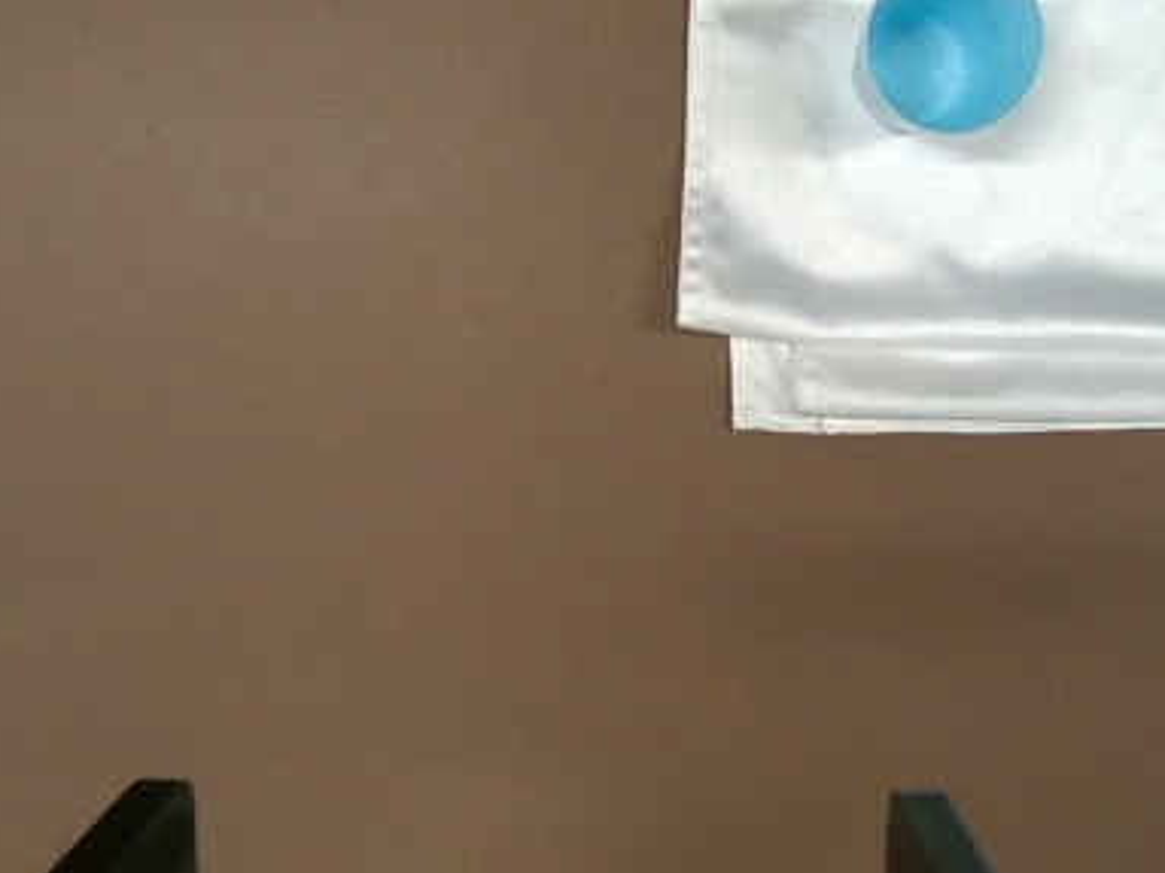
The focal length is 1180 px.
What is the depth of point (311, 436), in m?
0.600
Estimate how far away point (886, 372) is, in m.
0.580
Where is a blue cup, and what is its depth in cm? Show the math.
Position in the image: (950, 53)
Edges: (862, 42), (1041, 42)
Apparent size = 1041 - 862 = 179 px
Physical size ≈ 8.5 cm
Distance = focal length · physical size / apparent size = 1180 · 8.5 / 179 = 56.0 cm
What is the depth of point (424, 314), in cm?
59.1
